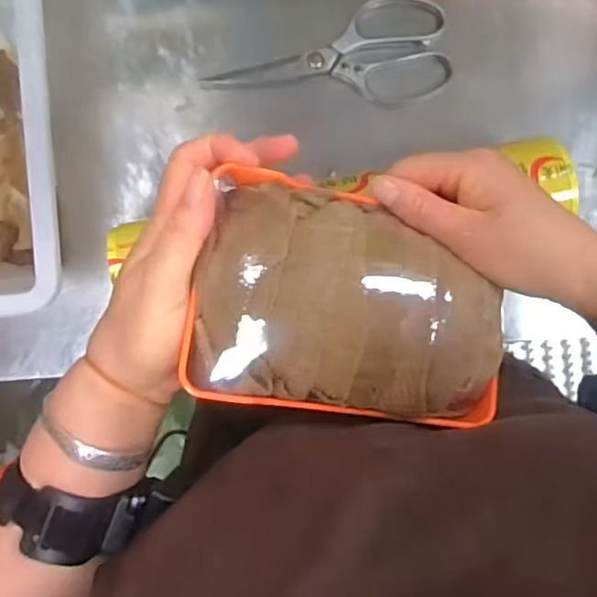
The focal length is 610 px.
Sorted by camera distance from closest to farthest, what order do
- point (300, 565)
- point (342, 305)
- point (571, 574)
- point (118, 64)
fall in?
1. point (571, 574)
2. point (300, 565)
3. point (342, 305)
4. point (118, 64)

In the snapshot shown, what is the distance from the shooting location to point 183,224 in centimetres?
28.4

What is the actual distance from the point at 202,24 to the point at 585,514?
477 millimetres

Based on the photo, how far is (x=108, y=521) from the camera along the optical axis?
1.085ft

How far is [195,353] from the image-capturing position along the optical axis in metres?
0.297

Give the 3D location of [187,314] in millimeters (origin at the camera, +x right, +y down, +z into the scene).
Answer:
(-52, 7, 293)

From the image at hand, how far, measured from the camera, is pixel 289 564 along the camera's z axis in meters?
0.245

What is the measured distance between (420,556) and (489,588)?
27 mm

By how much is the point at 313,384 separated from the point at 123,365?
0.300 feet

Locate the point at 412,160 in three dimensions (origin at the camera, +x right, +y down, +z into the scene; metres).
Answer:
(0.063, -0.076, 0.331)

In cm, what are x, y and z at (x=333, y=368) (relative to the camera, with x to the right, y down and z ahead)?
(1.7, 3.4, 29.6)

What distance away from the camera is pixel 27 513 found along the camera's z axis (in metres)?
0.312

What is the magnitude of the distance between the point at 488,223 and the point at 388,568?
0.169 m

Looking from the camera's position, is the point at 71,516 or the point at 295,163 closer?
the point at 71,516

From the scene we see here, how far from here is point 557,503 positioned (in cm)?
24.1

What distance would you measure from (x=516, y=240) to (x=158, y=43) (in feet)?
1.259

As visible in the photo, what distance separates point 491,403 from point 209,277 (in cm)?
16.2

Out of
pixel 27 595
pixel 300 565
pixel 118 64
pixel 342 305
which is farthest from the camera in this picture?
pixel 118 64

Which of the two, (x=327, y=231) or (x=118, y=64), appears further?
(x=118, y=64)

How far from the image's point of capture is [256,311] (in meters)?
0.288

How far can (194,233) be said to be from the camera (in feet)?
0.932

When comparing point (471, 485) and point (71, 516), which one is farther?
point (71, 516)

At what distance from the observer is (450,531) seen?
0.793ft
